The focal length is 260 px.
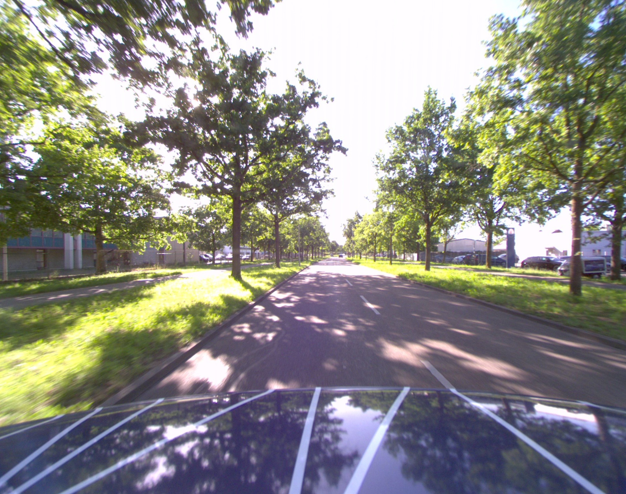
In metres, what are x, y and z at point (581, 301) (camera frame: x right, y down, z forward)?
(8.05, 1.62, 7.59)

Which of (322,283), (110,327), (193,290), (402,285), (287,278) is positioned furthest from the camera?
(287,278)

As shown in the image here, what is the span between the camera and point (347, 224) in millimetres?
64738

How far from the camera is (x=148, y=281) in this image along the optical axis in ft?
48.0

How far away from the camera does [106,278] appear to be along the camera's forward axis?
671 inches

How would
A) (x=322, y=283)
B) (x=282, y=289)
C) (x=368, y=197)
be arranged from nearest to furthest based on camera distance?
(x=282, y=289) → (x=322, y=283) → (x=368, y=197)

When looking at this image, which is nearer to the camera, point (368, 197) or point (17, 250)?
point (368, 197)

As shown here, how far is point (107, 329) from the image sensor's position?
5.81m

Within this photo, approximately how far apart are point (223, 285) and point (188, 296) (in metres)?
2.34

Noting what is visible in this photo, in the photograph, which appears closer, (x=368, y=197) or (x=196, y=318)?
(x=196, y=318)

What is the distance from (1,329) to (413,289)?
13.2m

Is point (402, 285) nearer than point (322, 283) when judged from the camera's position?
Yes

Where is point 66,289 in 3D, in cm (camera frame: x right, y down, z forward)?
(-1003, 174, 1087)

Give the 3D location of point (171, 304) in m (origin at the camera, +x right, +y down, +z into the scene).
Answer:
(-4.69, 1.93, 8.77)

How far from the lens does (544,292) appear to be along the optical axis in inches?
347

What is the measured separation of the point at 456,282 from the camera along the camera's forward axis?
13.0 meters

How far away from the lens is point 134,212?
2065cm

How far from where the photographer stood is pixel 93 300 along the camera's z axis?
856cm

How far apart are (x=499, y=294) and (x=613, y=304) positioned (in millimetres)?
2812

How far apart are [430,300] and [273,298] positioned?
5.86 meters

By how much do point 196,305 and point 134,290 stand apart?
389 cm

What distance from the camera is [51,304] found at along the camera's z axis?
324 inches

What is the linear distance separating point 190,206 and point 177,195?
28845mm
